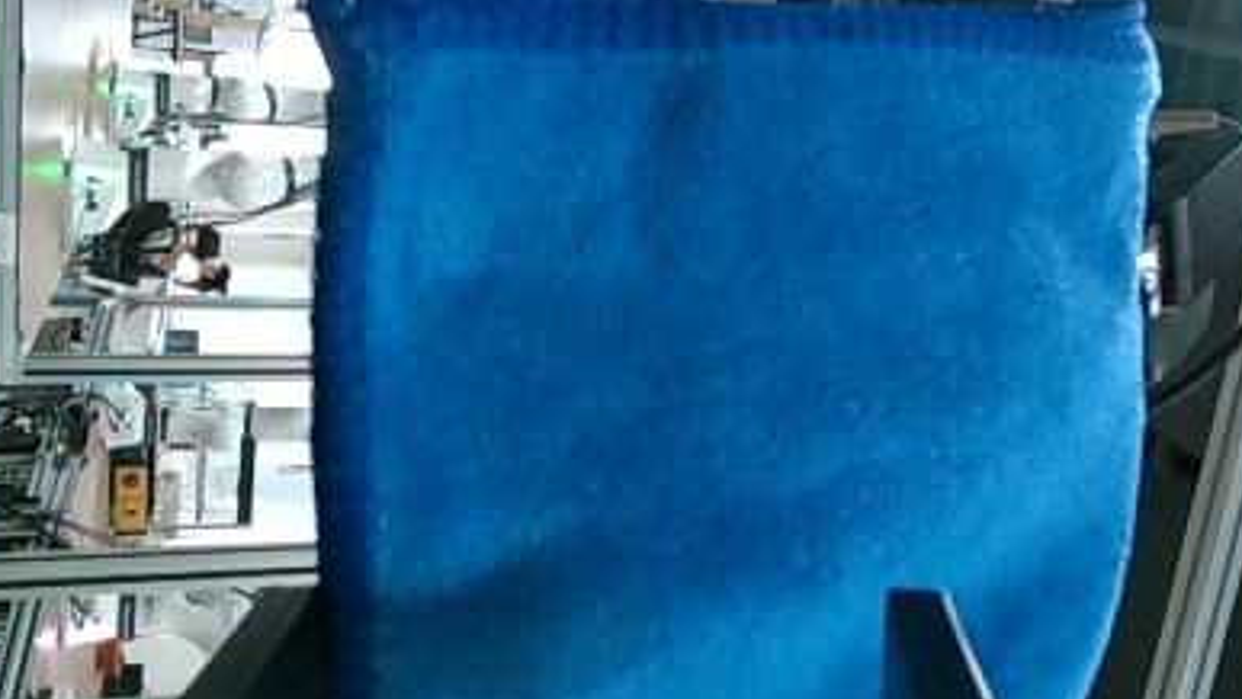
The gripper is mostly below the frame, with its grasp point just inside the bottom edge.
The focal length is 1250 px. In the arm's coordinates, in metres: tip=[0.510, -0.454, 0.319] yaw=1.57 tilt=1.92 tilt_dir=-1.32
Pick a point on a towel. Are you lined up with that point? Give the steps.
Towel: pixel (739, 399)
Going straight down, the gripper lands at: (605, 685)
Error right in the picture: about 0.010 m
Error up in the picture: about -0.037 m (measured parallel to the ground, though from here the point appears above the landing spot)
Picture right, in the arm's axes = (cos(yaw), sin(yaw)) = (cos(1.57), sin(1.57)) = (0.001, 1.000)
Picture up, in the arm's axes = (-sin(yaw), cos(yaw)) = (-1.000, 0.001)
Move = error right * picture right + error up * picture up = 0.010 * (0.001, 1.000) + (-0.037) * (-1.000, 0.001) = (0.037, 0.010) m
Target = tip + move = (0.510, -0.454) + (0.037, 0.010) = (0.547, -0.444) m
Distance to move = sqrt(0.037^2 + 0.010^2) = 0.038 m
Lined up (within 0.02 m)? 0.038 >= 0.02, so no
